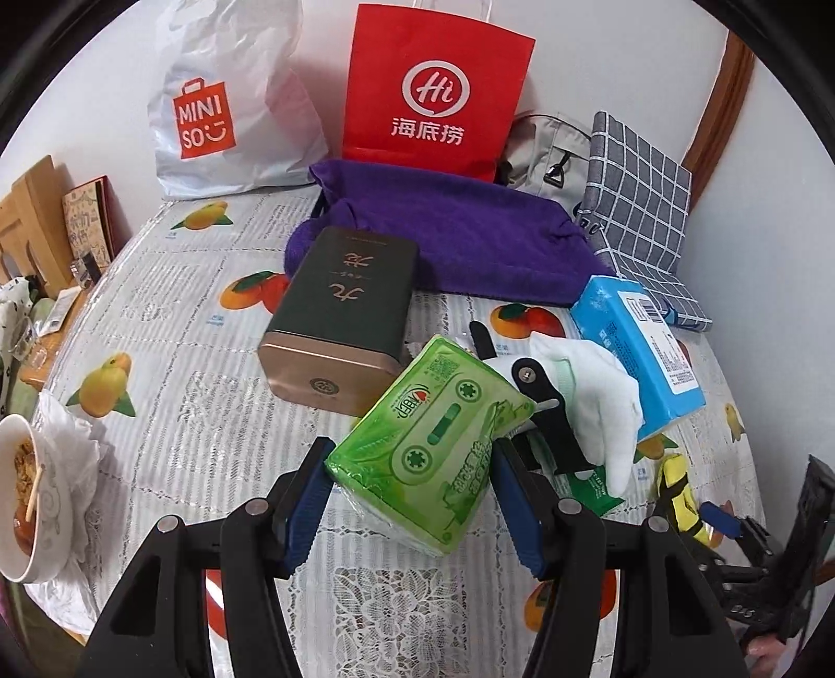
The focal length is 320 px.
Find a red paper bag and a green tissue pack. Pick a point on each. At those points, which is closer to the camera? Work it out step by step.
Red paper bag: pixel (427, 90), depth ≈ 29.8 cm
Green tissue pack: pixel (416, 460), depth ≈ 10.2 cm
Compare the depths: 10.2 < 29.8
Closer: green tissue pack
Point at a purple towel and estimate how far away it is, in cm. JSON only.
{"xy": [485, 239], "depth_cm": 35.7}
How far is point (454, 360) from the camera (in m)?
0.13
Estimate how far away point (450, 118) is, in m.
0.33
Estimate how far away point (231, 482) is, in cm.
16.7
